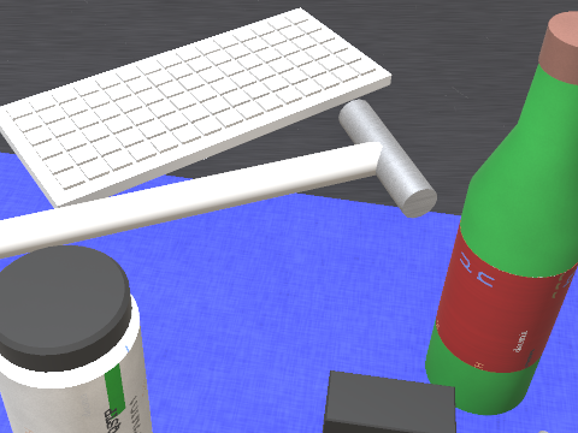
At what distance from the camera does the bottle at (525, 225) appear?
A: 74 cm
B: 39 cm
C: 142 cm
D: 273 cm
B
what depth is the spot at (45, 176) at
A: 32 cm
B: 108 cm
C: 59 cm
C
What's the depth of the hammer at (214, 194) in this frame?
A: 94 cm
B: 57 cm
B
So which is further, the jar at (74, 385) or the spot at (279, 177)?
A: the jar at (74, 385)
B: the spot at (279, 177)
B
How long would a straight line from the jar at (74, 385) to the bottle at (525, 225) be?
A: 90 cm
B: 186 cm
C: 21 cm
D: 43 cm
C
